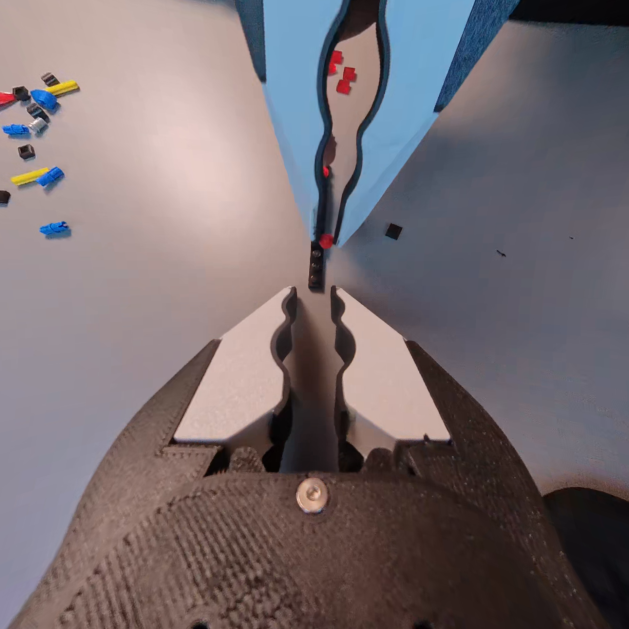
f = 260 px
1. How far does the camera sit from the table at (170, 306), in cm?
Looks like 15.6 cm.
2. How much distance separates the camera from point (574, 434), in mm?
Around 137 mm.
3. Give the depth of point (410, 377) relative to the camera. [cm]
About 8.1 cm.
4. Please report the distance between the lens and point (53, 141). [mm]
Around 184 mm.
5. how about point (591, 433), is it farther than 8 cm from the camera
Yes.
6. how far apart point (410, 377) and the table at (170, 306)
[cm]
Straight line: 13.9 cm.
